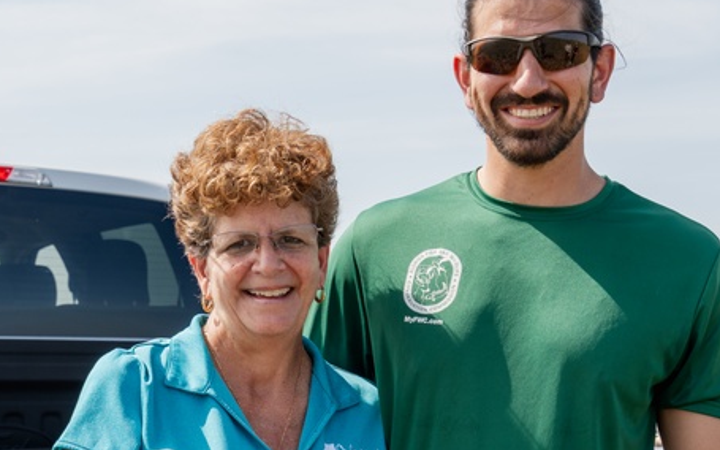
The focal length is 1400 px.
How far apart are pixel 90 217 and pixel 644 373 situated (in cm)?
244

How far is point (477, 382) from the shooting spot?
3084 millimetres

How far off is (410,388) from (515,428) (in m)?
0.25

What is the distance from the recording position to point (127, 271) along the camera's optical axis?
16.3 feet

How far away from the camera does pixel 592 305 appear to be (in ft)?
10.1

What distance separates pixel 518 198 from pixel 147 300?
2119 millimetres

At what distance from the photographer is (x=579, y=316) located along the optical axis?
3.06 m

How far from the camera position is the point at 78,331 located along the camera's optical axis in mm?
4804

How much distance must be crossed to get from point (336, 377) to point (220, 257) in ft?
1.30

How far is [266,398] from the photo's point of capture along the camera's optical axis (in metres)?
3.00

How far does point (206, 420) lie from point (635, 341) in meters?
0.94

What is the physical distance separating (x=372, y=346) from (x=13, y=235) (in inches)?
79.4

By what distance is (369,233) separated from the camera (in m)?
3.28

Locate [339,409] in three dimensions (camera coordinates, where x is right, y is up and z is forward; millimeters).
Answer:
(-44, -397, 3022)

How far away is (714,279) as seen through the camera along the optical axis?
10.2 feet

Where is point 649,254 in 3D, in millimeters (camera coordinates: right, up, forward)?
(649, -66, 3131)

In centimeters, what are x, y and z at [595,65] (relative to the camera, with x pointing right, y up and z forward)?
(56, 38, 331)

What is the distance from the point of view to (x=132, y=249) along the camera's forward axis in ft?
16.3
